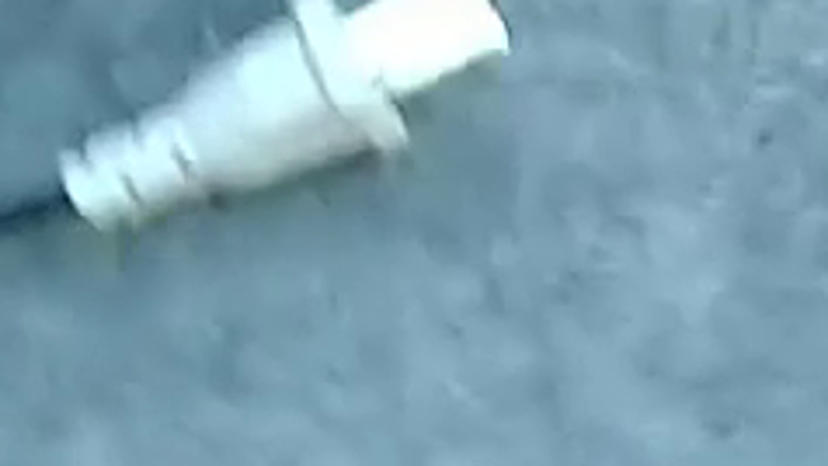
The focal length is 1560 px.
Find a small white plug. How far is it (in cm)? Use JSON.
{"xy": [300, 99], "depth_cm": 18.4}
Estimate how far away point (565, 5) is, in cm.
18.9
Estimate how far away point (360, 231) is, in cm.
19.7
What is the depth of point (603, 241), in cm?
19.5
